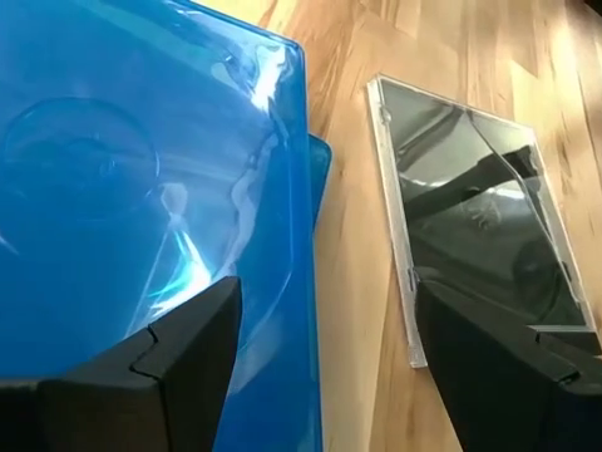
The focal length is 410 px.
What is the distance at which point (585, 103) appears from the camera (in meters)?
0.347

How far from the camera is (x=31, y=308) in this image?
10.4cm

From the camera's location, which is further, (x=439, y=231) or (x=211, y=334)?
(x=439, y=231)

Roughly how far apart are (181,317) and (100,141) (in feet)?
0.254

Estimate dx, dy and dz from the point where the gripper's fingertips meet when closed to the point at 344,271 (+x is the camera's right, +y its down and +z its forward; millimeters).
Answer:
(8, -1, 56)

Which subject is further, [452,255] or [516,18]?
[516,18]

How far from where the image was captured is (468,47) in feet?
0.944

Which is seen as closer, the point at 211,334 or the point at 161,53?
the point at 211,334

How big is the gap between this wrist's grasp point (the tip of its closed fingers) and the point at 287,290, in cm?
3.3

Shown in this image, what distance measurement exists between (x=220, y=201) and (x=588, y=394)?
0.113 meters

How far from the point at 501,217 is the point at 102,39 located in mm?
207

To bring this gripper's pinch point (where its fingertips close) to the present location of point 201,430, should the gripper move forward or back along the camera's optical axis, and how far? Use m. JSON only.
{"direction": "back", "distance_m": 0.036}

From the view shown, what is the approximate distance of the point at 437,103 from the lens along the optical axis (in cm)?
23.9

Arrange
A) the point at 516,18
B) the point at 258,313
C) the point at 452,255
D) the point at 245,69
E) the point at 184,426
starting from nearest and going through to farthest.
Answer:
the point at 184,426
the point at 258,313
the point at 245,69
the point at 452,255
the point at 516,18

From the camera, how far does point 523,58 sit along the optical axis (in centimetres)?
32.3

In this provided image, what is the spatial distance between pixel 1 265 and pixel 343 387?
112 millimetres

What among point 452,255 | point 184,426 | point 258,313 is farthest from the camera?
point 452,255

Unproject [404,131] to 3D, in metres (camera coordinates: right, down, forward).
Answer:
(0.055, -0.050, 0.215)

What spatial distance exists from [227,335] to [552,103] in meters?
0.334

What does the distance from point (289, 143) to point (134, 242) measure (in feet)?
0.235

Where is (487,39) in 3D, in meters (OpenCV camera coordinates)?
(0.141, -0.141, 0.306)

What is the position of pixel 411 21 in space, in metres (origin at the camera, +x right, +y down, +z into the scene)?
(0.072, -0.133, 0.265)

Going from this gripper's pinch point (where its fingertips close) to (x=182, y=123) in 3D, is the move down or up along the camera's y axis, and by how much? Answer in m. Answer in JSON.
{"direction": "up", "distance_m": 0.056}

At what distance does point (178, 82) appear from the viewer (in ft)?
0.491

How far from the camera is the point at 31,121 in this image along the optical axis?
4.75 inches

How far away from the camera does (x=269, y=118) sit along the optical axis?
0.162m

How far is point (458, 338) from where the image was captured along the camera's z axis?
8.5 centimetres
